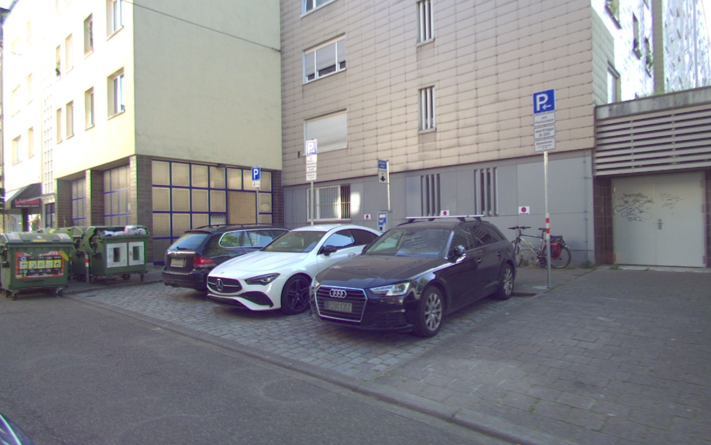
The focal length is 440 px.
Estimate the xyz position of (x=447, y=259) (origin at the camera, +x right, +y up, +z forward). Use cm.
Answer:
(128, -49, 606)

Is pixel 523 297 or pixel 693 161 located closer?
pixel 523 297

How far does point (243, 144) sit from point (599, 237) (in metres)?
12.7

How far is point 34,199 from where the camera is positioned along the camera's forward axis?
70.9ft

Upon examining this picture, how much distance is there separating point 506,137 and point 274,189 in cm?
1001

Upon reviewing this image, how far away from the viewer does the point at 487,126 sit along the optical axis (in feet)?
40.6

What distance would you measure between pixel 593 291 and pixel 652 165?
4775 millimetres

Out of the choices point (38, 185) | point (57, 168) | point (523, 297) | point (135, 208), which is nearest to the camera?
point (523, 297)

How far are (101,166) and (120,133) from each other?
1953 millimetres

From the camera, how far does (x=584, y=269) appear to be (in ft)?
35.4

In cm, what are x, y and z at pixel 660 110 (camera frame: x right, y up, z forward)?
(693, 246, 981)

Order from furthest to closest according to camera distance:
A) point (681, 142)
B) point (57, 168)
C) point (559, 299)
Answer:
point (57, 168) > point (681, 142) > point (559, 299)

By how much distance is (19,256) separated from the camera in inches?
375

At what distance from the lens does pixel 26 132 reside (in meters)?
23.4

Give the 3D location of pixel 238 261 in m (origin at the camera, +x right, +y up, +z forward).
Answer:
(-2.10, -0.67, 7.85)

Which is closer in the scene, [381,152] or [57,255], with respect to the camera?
[57,255]

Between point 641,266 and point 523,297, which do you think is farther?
point 641,266

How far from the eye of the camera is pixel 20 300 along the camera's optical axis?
9.77 meters

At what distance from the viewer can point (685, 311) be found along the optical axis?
19.7 ft

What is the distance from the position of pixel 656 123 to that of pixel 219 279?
10019 millimetres

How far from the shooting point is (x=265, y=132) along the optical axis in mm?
17985

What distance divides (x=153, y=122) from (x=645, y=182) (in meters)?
14.7

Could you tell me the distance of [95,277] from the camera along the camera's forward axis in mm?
10918
